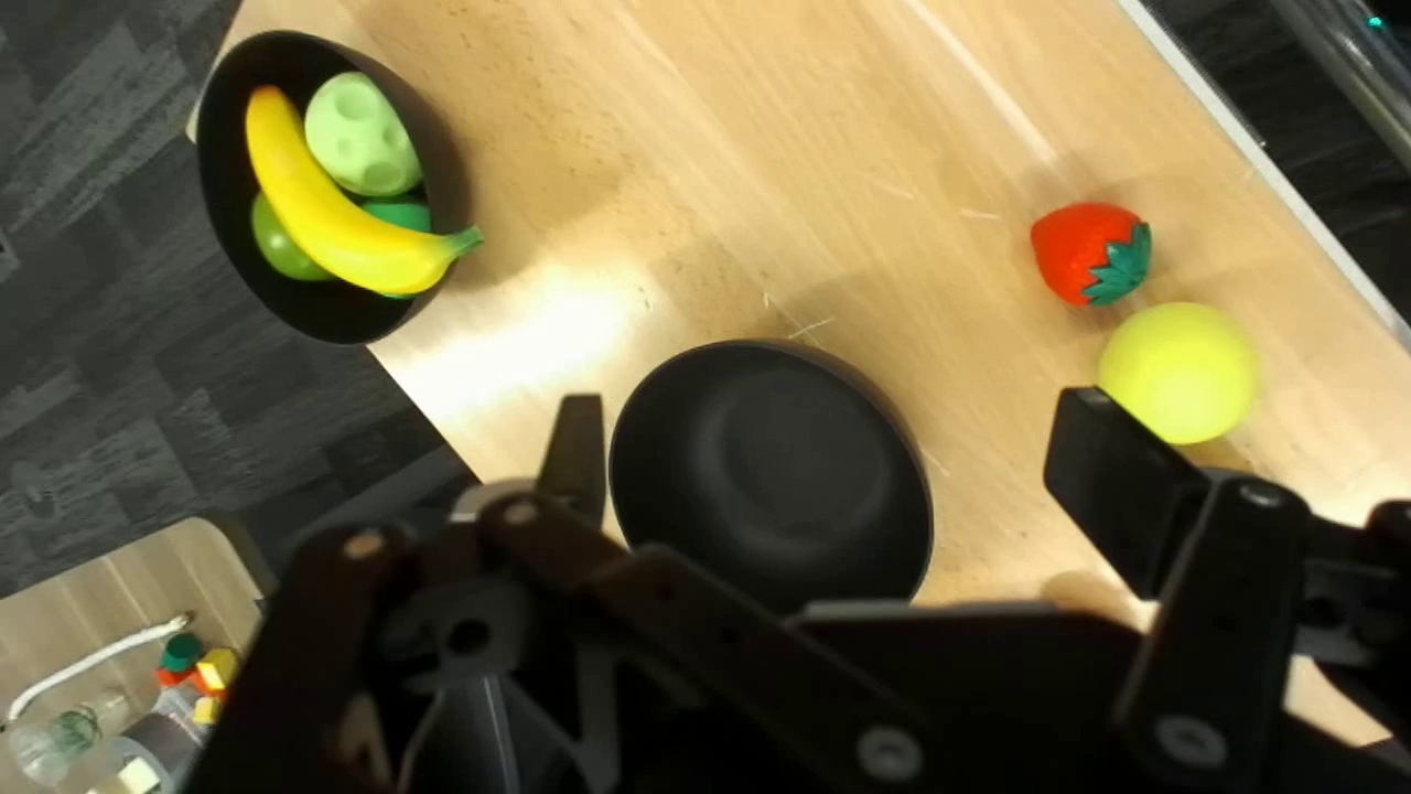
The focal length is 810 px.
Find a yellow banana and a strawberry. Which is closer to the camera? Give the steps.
Yellow banana: at (319, 215), depth: about 41.9 cm
Strawberry: at (1070, 253), depth: about 32.2 cm
Comparison: 32.2 < 41.9
Answer: strawberry
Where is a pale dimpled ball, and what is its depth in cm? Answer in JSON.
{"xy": [362, 132], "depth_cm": 43.3}
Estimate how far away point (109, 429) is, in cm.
202.3
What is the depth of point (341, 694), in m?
0.079
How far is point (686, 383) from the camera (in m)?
0.429
